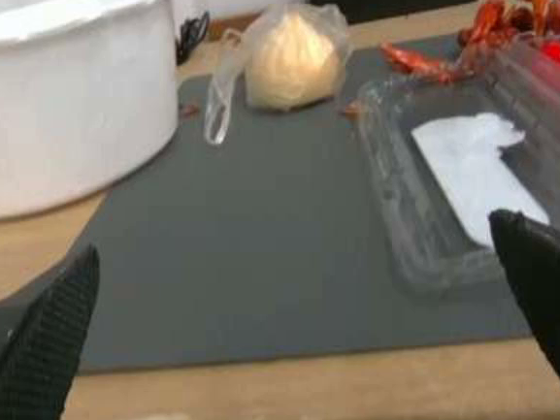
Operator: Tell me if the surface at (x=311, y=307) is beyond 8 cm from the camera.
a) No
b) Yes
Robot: b) Yes
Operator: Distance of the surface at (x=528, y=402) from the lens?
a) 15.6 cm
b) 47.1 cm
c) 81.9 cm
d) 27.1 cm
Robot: a) 15.6 cm
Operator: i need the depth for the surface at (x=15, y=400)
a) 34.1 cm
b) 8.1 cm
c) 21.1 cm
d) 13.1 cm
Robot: b) 8.1 cm
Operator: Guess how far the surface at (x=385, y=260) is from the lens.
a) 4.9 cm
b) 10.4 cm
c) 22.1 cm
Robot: c) 22.1 cm
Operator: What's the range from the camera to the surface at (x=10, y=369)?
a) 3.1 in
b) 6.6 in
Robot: a) 3.1 in
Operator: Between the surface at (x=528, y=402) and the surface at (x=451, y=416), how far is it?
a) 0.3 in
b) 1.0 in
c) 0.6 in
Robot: b) 1.0 in
